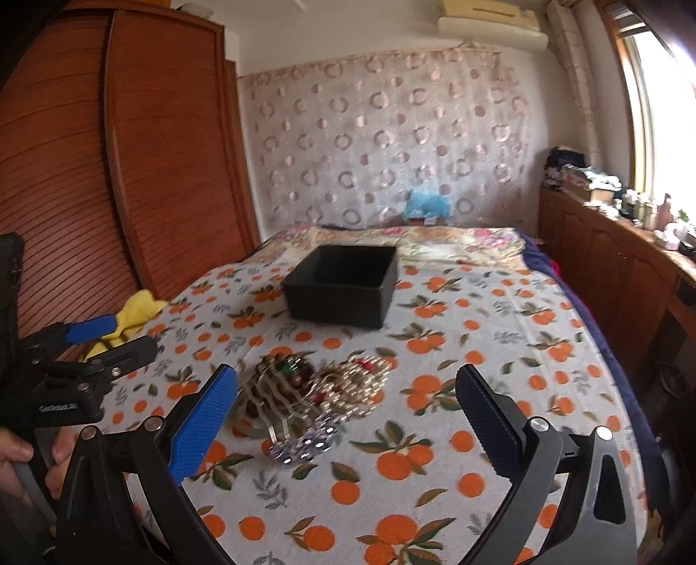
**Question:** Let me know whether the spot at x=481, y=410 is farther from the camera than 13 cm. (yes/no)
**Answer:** No.

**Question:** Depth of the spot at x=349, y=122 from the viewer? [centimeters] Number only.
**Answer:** 178.9

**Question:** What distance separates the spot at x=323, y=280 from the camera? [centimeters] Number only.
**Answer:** 43.5

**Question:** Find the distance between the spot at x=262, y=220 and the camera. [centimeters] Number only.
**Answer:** 238.4

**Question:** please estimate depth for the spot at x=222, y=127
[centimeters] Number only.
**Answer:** 107.6

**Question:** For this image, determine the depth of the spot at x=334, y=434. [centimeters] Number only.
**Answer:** 20.2

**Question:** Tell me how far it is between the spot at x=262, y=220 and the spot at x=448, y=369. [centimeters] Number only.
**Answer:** 244.0

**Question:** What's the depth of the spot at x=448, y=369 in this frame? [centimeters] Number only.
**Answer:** 24.8

